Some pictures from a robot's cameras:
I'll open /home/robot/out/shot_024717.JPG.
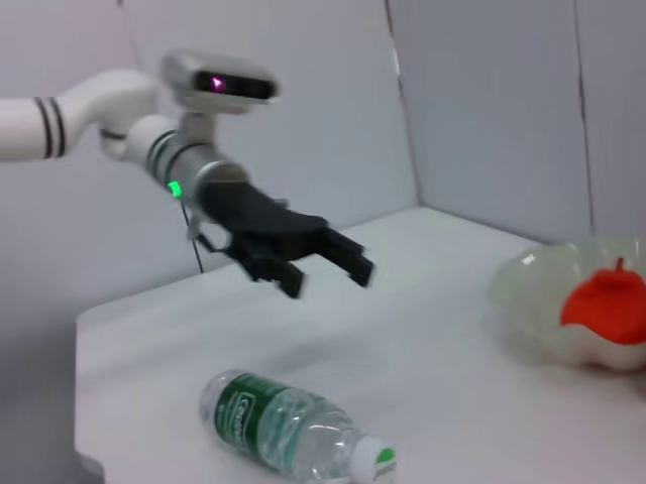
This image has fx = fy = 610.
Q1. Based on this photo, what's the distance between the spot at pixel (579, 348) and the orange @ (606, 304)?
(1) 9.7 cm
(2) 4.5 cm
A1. 2

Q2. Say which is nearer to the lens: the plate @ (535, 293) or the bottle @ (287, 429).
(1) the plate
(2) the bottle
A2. 2

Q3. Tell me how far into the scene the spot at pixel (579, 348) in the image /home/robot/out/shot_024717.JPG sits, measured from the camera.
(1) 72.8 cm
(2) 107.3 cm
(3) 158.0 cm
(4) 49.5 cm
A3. 4

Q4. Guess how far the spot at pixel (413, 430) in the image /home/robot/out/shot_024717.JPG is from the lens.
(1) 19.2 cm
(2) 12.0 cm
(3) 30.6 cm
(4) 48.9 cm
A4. 4

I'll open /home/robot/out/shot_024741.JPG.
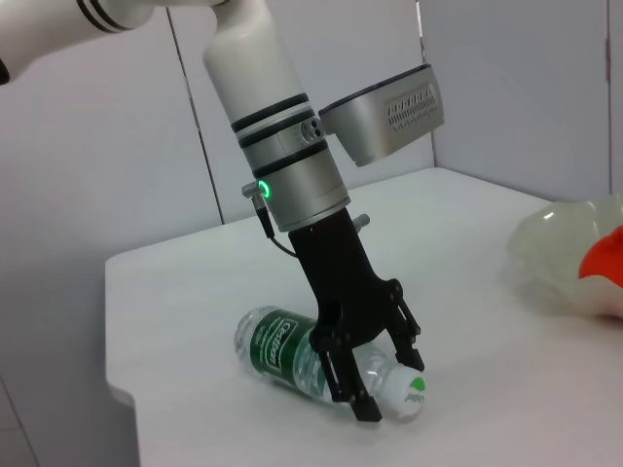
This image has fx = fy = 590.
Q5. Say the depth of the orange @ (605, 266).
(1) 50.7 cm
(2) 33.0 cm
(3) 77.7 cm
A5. 1

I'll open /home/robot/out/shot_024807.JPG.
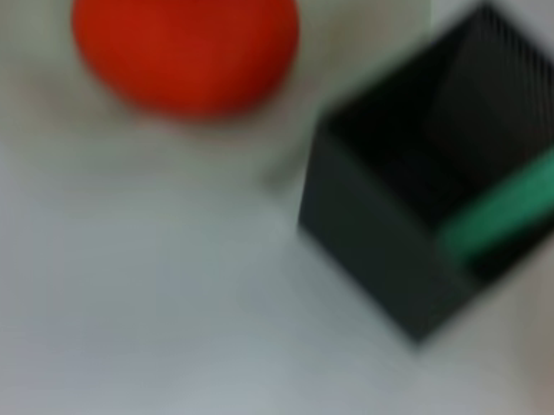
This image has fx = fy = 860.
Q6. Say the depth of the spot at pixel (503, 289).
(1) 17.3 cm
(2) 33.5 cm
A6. 2

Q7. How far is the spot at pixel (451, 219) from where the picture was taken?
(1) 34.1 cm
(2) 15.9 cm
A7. 1

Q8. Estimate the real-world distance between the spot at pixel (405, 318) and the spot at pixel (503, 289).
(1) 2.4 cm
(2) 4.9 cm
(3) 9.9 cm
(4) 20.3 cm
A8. 2

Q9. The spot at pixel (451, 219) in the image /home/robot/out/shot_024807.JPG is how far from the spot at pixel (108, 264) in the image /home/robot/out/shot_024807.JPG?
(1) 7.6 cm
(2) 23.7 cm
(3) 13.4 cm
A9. 3

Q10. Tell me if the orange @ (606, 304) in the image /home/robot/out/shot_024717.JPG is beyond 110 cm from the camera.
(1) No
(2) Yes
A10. 1

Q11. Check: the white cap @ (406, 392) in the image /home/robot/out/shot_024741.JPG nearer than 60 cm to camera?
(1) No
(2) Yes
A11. 2

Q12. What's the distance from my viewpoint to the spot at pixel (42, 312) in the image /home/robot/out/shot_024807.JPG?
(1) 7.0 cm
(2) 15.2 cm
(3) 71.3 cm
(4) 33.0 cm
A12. 4

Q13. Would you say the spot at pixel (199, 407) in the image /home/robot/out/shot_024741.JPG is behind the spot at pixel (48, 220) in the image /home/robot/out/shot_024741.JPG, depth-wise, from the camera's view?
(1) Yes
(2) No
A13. 2

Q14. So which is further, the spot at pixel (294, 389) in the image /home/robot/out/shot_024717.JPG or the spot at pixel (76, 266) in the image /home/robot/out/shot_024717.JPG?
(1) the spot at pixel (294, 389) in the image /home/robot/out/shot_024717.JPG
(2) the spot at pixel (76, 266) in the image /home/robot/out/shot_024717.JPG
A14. 2

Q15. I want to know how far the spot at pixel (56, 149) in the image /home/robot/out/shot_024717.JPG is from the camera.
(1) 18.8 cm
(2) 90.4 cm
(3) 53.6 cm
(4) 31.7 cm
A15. 3

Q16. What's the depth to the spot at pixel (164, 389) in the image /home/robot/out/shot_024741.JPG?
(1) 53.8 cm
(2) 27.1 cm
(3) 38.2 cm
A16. 1

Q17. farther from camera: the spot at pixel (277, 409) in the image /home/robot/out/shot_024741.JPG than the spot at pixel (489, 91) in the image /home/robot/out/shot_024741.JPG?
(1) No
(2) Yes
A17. 1

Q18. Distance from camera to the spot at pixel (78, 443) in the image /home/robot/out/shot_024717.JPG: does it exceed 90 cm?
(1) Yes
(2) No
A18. 2

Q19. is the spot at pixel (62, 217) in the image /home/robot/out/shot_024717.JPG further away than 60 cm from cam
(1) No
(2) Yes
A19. 2

